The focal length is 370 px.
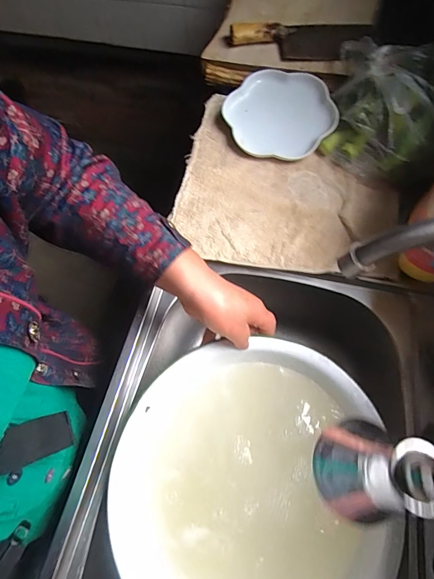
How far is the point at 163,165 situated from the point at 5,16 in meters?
0.780

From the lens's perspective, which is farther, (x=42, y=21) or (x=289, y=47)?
(x=42, y=21)

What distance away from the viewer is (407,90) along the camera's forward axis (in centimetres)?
50.8

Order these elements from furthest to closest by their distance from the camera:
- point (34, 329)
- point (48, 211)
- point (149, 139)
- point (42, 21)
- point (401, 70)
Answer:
point (149, 139)
point (42, 21)
point (401, 70)
point (48, 211)
point (34, 329)

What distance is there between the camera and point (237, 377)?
18.65 inches

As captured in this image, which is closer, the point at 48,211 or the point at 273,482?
the point at 48,211

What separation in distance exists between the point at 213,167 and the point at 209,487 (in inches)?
17.33

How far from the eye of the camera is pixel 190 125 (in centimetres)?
145.9

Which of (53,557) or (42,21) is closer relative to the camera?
(53,557)

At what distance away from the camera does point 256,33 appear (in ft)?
2.159

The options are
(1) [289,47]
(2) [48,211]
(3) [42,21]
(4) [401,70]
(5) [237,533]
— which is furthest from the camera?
(3) [42,21]

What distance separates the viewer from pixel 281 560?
1.318ft

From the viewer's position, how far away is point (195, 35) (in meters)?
1.124

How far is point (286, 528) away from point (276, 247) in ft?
1.081

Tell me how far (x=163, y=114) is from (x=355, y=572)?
1.530 metres

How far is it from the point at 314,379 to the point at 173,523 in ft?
0.725

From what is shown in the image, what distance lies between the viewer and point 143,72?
1.314 meters

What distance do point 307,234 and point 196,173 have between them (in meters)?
0.202

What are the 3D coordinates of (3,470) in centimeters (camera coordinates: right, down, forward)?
(-15.6, 13.1, 29.4)

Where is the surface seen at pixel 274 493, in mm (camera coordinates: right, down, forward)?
(65, 221, 425)

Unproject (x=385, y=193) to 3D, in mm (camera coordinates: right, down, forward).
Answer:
(264, -150, 553)

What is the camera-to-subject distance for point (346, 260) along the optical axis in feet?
0.919

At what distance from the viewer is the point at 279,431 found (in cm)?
44.9
